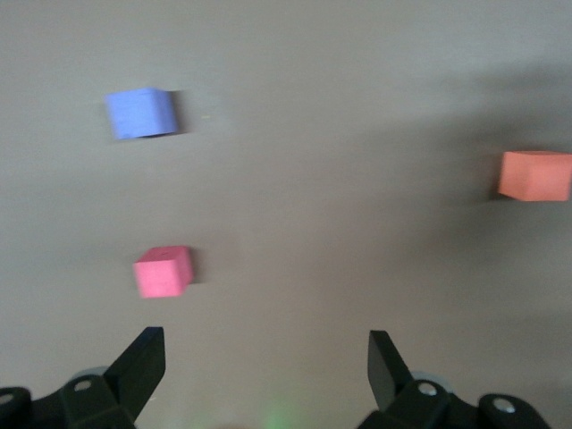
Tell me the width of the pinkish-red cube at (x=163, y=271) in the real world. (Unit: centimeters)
9.0

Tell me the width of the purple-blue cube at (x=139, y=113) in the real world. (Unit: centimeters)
6.1

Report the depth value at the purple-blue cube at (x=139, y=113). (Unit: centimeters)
45.0

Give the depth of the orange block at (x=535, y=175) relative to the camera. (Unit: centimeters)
46.1

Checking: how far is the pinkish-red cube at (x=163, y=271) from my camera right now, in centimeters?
51.0

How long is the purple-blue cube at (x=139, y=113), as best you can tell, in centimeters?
8.8

